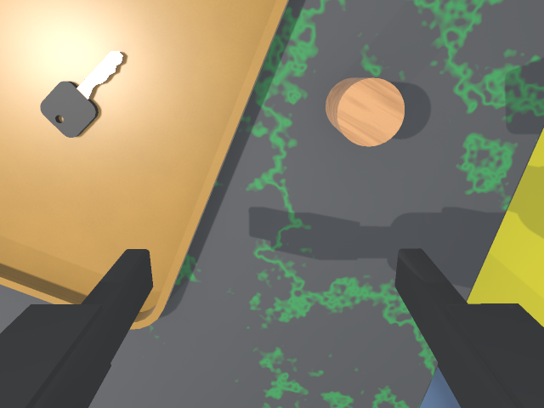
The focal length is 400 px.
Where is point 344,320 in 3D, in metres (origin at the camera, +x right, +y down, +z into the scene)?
(0.043, 0.068, 0.234)

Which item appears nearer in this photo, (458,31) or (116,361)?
(458,31)

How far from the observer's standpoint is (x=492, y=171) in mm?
206

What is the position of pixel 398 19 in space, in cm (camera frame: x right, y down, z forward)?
(5.9, -8.5, 18.5)

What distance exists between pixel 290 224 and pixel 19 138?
14.6cm

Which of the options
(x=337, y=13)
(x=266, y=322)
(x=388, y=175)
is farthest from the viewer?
(x=266, y=322)

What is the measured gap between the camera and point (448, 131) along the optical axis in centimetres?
20.0

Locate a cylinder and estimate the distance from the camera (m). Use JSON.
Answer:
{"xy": [365, 110], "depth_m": 0.157}

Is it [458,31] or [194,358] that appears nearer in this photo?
[458,31]

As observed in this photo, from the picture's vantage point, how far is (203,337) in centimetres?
24.0

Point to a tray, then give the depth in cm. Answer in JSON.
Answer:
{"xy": [130, 137], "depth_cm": 20.1}

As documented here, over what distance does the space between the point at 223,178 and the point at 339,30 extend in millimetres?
91

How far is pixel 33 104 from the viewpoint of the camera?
0.646 ft

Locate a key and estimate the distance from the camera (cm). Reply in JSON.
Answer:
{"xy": [78, 99], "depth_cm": 19.3}

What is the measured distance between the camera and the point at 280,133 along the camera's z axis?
20.2 cm

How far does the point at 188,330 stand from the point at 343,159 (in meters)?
0.14

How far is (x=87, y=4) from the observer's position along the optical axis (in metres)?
0.18

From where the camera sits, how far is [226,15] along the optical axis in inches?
7.21

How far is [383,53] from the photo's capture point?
19.0 cm

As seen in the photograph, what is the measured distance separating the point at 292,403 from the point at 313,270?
94mm
